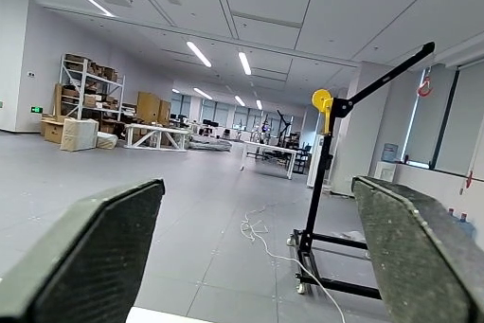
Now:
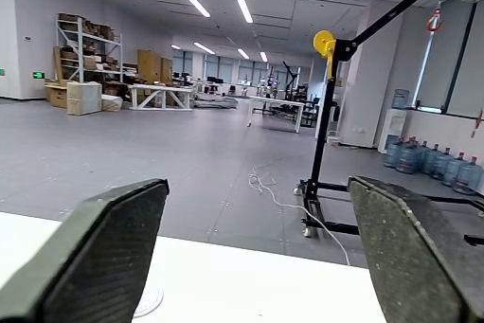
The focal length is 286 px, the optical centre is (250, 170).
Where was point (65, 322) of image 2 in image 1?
on the gripper
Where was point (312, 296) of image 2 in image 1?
out of view
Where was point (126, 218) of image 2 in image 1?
on the gripper
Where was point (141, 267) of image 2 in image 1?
on the gripper
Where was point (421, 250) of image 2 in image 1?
on the gripper
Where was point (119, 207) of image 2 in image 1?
on the gripper
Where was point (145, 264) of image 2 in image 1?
on the gripper
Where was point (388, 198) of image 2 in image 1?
on the gripper
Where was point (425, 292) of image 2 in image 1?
on the gripper
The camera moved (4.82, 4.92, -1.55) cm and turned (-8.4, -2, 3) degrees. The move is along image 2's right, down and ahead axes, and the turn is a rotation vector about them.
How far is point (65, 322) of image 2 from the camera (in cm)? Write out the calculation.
In image 1: it moves with the camera, so can't triangulate
Depth by eye ~ 5.4 cm
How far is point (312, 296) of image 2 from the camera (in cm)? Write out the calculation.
In image 1: out of view, so can't triangulate
Depth by eye ~ 38.8 cm
